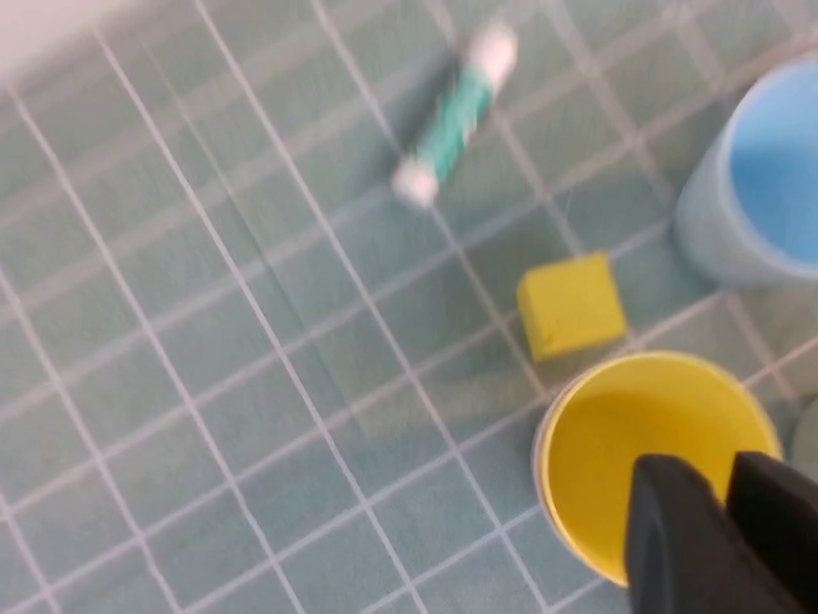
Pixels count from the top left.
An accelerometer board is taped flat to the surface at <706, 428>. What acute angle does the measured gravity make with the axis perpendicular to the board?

79°

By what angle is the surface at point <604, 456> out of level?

4°

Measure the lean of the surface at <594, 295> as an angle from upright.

88°

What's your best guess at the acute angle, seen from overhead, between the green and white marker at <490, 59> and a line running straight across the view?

61°

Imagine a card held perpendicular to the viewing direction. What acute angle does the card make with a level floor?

6°

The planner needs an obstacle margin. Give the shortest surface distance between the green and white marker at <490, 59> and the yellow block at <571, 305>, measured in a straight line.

5.4 cm

